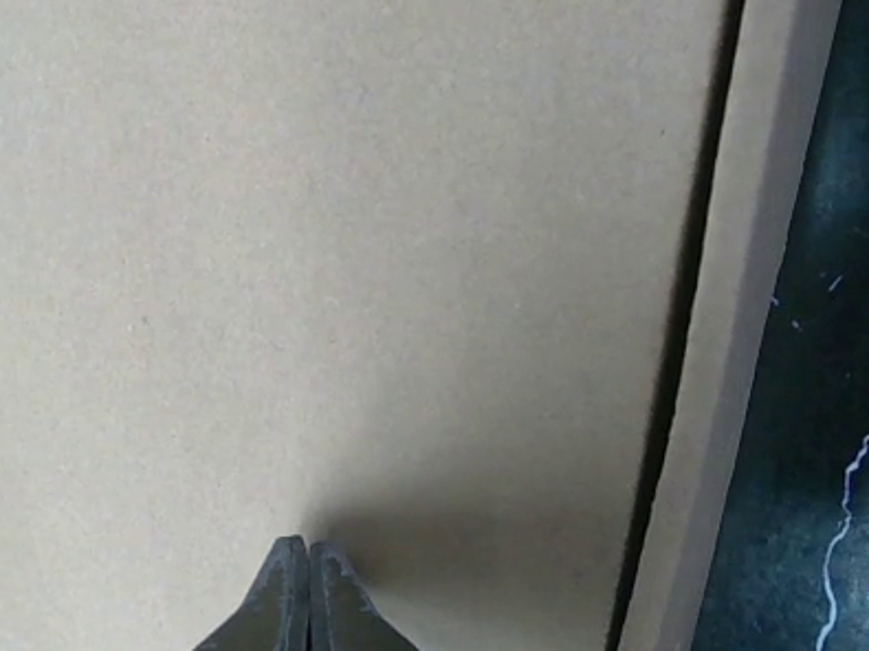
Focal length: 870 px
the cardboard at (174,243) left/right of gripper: left
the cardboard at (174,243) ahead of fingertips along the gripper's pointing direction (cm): 6.1
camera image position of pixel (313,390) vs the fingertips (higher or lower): higher
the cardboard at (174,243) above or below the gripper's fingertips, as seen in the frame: above
